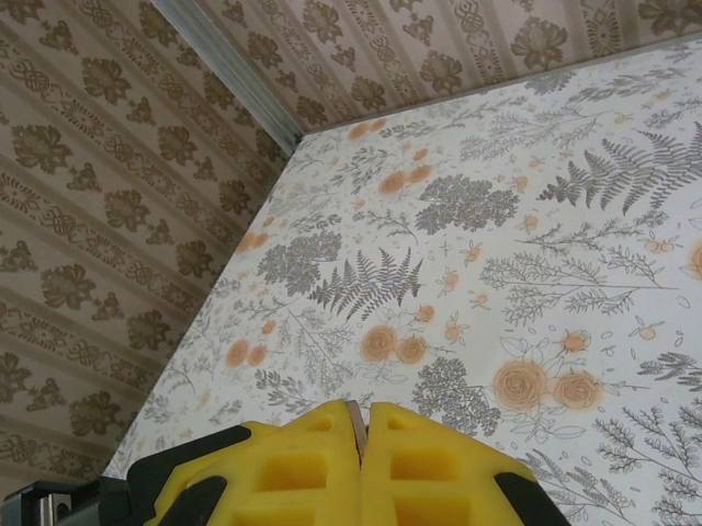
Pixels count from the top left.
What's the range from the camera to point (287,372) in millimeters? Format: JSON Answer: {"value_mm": 487}
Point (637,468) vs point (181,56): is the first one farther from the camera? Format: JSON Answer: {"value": false}
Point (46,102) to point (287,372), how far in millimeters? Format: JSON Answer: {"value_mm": 499}
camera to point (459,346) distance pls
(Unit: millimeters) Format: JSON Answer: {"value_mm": 385}
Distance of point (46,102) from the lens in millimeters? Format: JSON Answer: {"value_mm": 582}
